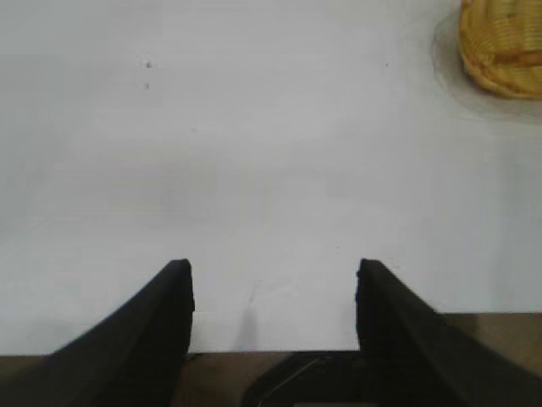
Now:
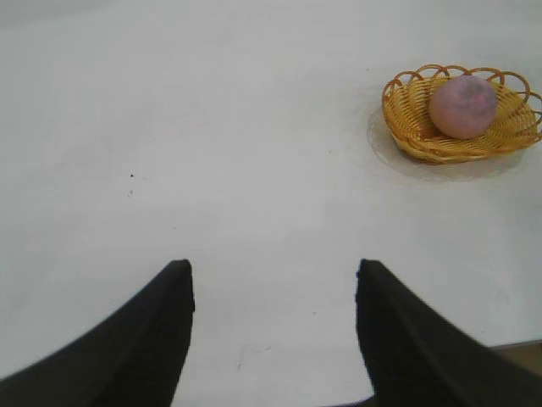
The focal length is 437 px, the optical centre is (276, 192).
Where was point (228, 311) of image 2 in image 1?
[244, 241]
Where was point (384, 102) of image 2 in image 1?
[464, 9]
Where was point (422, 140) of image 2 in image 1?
[494, 65]
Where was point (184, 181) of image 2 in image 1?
[207, 81]
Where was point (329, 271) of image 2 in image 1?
[359, 211]
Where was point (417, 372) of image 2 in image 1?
on the gripper
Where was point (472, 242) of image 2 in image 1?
[525, 198]
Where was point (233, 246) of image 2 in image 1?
[256, 167]
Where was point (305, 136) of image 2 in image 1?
[355, 40]
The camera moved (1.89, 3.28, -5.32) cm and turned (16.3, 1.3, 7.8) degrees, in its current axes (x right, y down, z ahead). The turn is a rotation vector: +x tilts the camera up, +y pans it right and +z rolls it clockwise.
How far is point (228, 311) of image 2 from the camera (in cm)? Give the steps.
Same point in image 1: (244, 241)
Lens distortion: small
Corrected for the turn = (244, 241) rotated by (-16.3, -1.3, -7.8) degrees = (248, 380)
Parallax in y = 380 - 311 = 69 px
Pixels from centre = 380 - 192 = 188 px
Depth = (focal length × move down - pixels from centre × move ahead) / parallax = (437 × 3.28 - 188 × (-5.32)) / 69 = (1433.36 - (-1000.16)) / 69 = 2433.52 / 69 = 35.3 cm
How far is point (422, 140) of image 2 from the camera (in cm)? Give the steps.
Same point in image 1: (494, 65)
Lens distortion: small
Corrected for the turn = (494, 65) rotated by (-16.3, -1.3, -7.8) degrees = (462, 167)
Parallax in x = 462 - 422 = 40 px
Pixels from centre = 462 - 276 = 186 px
Depth = (focal length × move right - pixels from centre × move ahead) / parallax = (437 × 1.89 - 186 × (-5.32)) / 40 = (825.93 - (-989.52)) / 40 = 1815.45 / 40 = 45.4 cm
